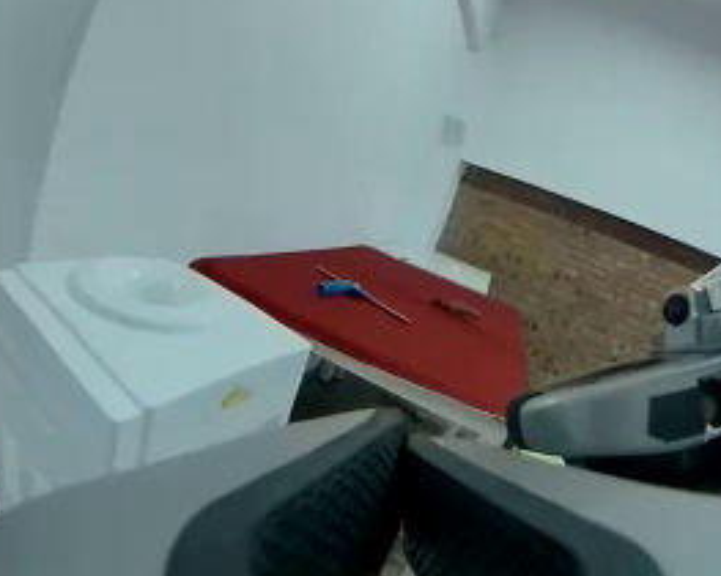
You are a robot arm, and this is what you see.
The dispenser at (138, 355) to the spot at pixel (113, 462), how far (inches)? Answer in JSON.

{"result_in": 3.9}

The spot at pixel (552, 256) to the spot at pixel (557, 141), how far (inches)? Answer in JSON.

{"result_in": 31.4}

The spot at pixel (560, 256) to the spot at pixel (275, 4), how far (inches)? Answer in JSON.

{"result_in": 98.3}

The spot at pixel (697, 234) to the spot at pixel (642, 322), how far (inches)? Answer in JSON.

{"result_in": 28.2}

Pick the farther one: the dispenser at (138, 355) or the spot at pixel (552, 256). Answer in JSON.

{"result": "spot at pixel (552, 256)"}

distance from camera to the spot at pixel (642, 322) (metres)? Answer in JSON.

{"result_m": 2.535}

